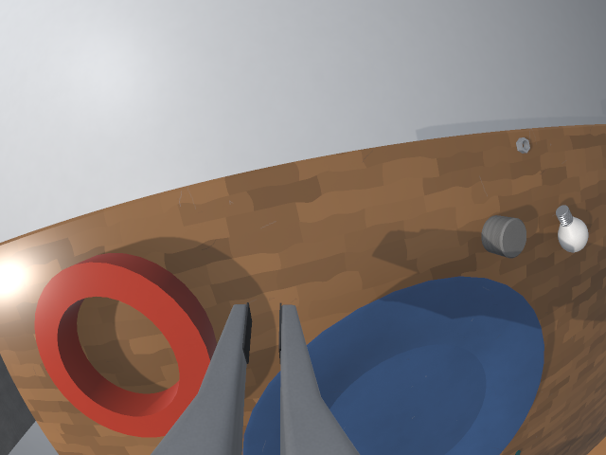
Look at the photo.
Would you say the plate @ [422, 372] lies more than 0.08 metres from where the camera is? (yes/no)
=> yes
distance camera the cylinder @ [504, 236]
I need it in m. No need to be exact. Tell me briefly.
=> That's 0.16 metres.
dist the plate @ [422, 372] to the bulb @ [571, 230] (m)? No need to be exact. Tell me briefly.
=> It's about 0.15 metres.
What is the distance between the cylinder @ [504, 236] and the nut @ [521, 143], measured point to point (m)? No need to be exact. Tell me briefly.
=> Roughly 0.07 metres in a straight line.
